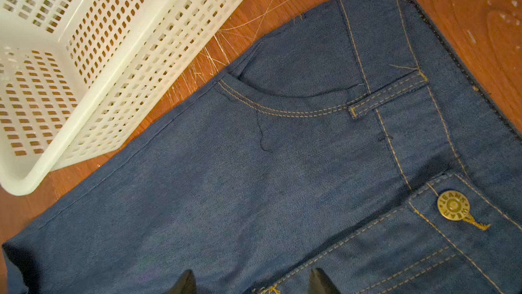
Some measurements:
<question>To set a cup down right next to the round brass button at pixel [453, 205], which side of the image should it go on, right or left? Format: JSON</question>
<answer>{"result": "right"}</answer>
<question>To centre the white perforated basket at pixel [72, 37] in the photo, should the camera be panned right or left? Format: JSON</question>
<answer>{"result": "left"}</answer>
